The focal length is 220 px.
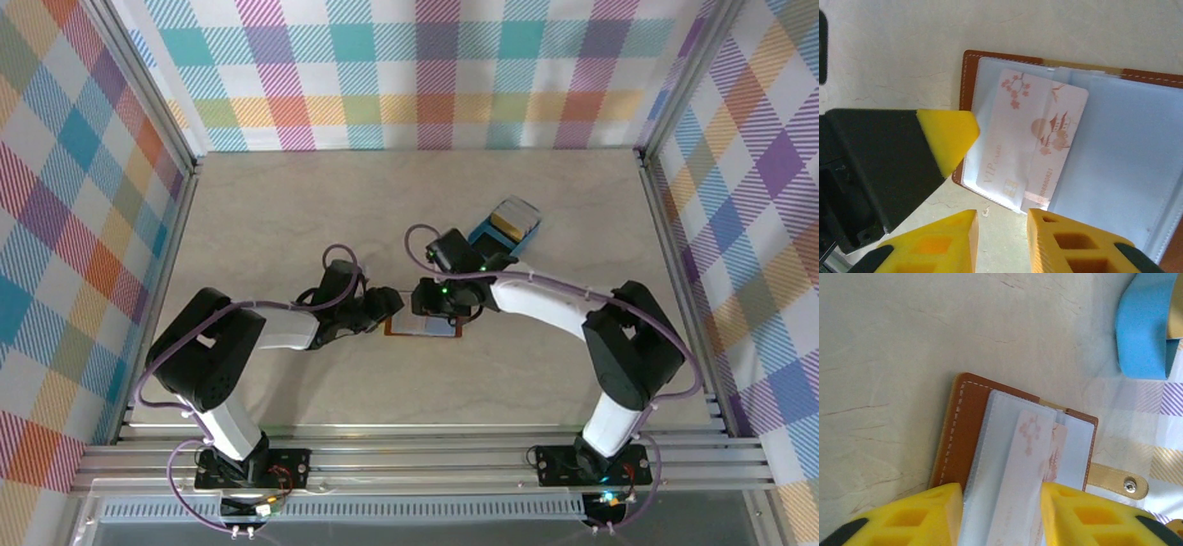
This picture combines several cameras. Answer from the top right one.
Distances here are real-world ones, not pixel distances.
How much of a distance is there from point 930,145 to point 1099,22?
11.0cm

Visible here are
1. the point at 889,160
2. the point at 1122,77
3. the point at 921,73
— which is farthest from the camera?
the point at 921,73

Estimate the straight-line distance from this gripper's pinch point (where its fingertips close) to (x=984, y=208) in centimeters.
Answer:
8.9

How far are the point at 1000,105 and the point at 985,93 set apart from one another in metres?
0.014

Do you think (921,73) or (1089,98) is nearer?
(1089,98)

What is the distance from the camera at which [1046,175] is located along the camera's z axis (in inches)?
5.40

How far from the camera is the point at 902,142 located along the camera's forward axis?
0.327ft

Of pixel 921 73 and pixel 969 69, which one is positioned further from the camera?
pixel 921 73

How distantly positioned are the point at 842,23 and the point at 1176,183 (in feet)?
1.005

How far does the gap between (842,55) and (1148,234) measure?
305 mm

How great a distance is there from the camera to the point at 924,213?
214 millimetres

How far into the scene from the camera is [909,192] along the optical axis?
3.97 inches

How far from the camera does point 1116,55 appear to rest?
11.9 cm

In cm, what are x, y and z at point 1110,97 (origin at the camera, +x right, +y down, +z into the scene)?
(5.8, -2.0, 11.6)

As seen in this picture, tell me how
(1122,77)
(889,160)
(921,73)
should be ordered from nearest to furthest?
1. (889,160)
2. (1122,77)
3. (921,73)

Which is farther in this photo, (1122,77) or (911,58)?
(911,58)

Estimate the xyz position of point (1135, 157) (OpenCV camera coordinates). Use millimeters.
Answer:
(70, 10, 113)

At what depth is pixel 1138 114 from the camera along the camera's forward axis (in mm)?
110

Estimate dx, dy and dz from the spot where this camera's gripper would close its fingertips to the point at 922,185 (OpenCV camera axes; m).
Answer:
(-0.036, -0.013, 0.010)

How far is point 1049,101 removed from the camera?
0.132m

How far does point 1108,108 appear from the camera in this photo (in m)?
0.116

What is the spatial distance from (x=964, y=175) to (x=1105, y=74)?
0.120 metres

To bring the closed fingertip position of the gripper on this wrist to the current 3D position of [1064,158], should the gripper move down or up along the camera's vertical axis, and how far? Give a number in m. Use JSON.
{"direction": "up", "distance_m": 0.023}

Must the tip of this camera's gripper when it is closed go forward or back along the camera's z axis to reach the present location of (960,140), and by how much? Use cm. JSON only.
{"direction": "forward", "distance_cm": 2.3}

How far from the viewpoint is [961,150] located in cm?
11.6

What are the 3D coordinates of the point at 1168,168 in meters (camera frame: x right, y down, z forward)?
(0.083, 0.015, 0.107)

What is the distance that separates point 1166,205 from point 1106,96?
61mm
